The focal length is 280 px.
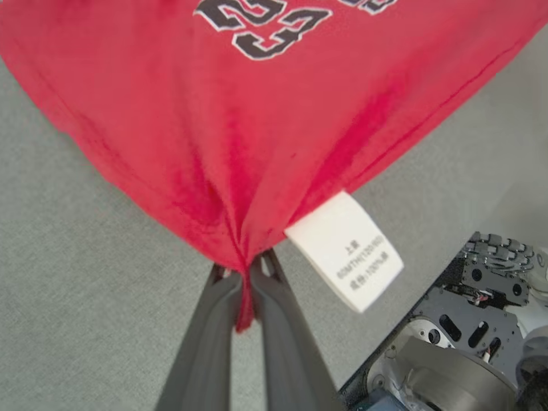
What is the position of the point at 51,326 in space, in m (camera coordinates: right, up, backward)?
(-0.165, -0.090, -0.181)

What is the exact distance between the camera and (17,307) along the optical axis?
0.18 m

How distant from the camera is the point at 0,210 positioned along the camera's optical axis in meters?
0.18

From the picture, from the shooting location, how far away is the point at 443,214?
295mm

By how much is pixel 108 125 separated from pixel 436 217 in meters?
0.31

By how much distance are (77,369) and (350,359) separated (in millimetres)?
222

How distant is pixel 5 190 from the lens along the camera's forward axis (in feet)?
0.61

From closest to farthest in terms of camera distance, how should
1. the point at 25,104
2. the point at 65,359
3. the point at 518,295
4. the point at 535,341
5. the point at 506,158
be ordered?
the point at 65,359, the point at 25,104, the point at 535,341, the point at 506,158, the point at 518,295

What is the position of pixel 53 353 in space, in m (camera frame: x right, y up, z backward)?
(-0.162, -0.110, -0.179)

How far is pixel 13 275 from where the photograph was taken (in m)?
0.18

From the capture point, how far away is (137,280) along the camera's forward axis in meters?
0.20

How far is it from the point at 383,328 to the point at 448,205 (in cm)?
14.0

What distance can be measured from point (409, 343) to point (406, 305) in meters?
0.27

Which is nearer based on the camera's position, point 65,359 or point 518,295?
point 65,359

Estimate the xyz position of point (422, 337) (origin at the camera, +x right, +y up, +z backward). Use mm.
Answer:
(258, -230, -497)

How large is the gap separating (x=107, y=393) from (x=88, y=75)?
0.24 metres

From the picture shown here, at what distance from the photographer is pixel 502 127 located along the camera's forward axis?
336 mm

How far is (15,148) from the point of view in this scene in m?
0.20

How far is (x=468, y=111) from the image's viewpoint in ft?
1.04

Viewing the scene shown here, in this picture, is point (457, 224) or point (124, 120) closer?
point (124, 120)

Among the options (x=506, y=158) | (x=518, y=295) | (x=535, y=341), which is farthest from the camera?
(x=518, y=295)

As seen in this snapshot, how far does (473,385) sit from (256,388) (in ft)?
1.11

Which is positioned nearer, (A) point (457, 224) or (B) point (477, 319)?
(A) point (457, 224)
